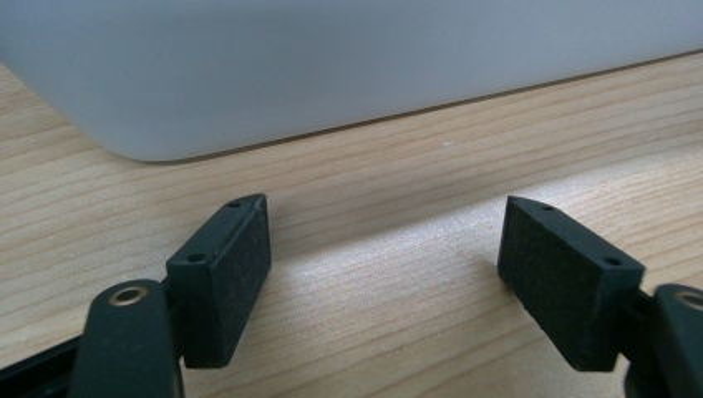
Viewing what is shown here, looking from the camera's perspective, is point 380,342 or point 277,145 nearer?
point 380,342

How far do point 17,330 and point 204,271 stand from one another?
0.249ft

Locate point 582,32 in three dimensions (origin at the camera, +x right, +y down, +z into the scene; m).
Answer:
(0.076, -0.055, 0.117)

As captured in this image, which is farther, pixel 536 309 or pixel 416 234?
pixel 416 234

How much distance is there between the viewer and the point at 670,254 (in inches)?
4.25

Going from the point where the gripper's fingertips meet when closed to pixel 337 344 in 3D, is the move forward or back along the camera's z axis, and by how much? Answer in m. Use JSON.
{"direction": "back", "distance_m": 0.018}

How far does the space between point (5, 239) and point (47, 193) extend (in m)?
0.017

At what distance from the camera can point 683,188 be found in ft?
0.393

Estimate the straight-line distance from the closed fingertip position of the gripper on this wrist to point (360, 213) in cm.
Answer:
0.8

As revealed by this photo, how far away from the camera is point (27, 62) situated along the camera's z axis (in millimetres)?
81

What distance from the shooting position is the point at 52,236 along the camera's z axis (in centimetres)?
10.9

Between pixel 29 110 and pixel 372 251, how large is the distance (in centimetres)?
13.8

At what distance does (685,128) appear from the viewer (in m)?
0.132

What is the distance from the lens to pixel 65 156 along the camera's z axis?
0.405 ft

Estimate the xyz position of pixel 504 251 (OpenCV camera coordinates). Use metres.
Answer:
(0.040, 0.014, 0.095)

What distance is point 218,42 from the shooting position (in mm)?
83

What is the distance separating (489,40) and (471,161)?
0.038m

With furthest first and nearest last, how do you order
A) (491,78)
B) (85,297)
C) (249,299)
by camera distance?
(491,78), (85,297), (249,299)

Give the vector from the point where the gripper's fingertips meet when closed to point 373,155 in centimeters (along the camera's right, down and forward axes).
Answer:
(-0.2, -2.3, 1.2)

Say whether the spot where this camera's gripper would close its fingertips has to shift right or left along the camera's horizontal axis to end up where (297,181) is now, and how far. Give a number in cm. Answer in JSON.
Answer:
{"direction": "left", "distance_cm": 2.8}

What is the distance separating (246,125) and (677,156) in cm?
14.9

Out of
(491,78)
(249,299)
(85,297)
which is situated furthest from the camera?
(491,78)

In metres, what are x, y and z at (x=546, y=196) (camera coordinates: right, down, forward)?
(0.064, -0.001, 0.118)

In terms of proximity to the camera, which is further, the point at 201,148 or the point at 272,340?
the point at 201,148

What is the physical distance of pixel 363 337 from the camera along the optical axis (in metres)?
0.096

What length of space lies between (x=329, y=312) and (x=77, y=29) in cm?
8.7

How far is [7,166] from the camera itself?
0.121 meters
